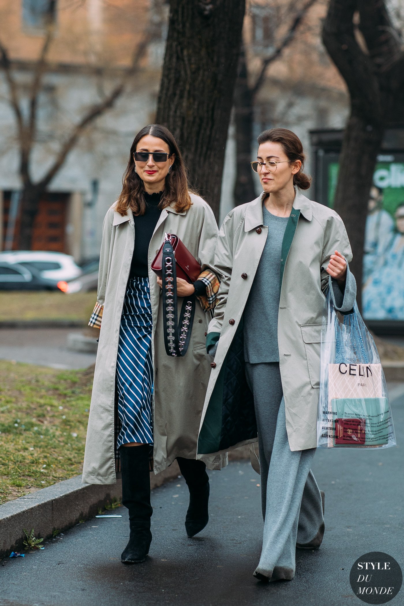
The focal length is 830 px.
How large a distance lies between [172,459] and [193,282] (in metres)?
0.87

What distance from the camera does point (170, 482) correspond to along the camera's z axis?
5.68 m

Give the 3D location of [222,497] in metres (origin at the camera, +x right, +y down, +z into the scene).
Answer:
(0.13, 1.23, 5.28)

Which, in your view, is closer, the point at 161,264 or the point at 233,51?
the point at 161,264

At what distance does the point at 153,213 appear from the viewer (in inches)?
161

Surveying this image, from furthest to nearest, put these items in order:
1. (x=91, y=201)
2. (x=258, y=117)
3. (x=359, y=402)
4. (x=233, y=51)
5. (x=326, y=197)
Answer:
(x=91, y=201)
(x=258, y=117)
(x=326, y=197)
(x=233, y=51)
(x=359, y=402)

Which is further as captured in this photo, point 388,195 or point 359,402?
point 388,195

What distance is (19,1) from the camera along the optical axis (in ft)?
93.2

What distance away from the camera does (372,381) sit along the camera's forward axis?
3.59 metres

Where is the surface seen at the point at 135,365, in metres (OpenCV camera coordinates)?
(-0.31, 0.29, 3.91)

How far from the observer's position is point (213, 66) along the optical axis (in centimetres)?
703

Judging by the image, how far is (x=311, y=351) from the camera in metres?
3.65

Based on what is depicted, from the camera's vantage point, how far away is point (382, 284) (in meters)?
13.3

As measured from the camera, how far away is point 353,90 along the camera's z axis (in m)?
10.7

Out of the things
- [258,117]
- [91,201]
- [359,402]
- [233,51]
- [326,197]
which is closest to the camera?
[359,402]

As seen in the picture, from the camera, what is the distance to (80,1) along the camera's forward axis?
955cm

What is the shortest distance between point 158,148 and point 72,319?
13.0 m

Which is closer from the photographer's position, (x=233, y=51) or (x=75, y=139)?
(x=233, y=51)

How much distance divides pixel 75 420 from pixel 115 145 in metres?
22.9

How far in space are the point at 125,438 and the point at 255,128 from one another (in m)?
26.0

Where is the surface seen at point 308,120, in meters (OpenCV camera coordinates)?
(3.18, -5.47, 25.00)

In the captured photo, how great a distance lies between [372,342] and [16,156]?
2938 cm

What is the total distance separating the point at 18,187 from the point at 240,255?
3002cm
